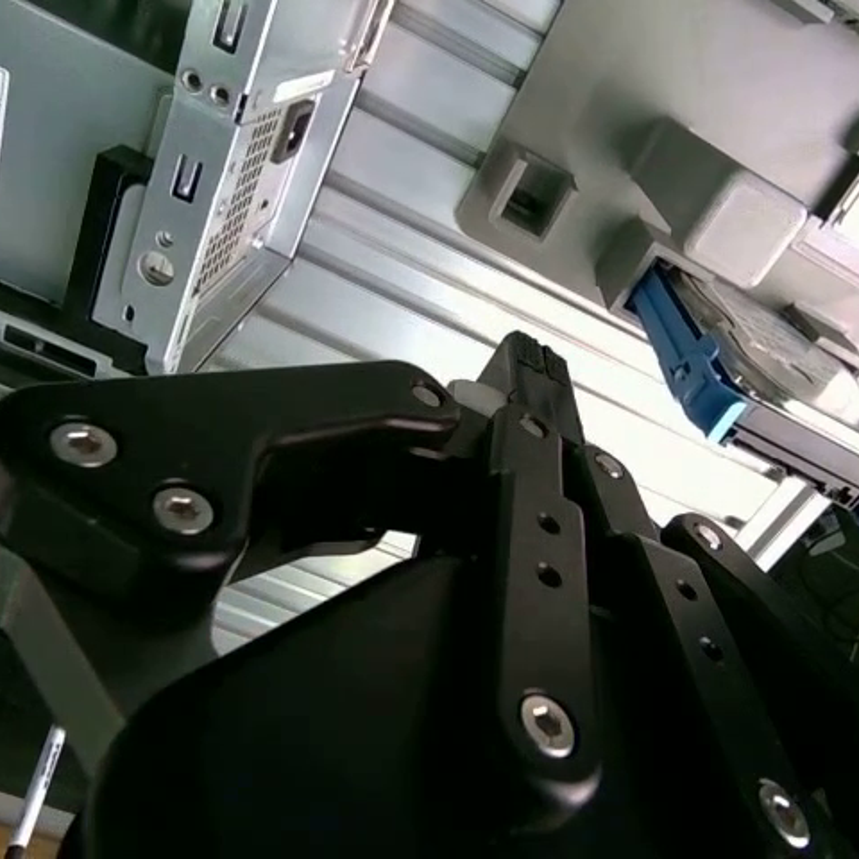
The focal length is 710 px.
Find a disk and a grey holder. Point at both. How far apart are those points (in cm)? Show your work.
Disk: pixel (786, 383), depth: about 23.8 cm
Grey holder: pixel (714, 199), depth: about 20.2 cm
Offset across the image: about 6.2 cm
Depth offset = 23.8 - 20.2 = 3.6 cm
Straight-line distance = sqrt(offset across the image^2 + depth offset^2) = sqrt(6.2^2 + 3.6^2) = 7.2 cm
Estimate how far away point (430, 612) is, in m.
0.082
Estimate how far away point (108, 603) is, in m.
0.070
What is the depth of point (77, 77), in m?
0.178
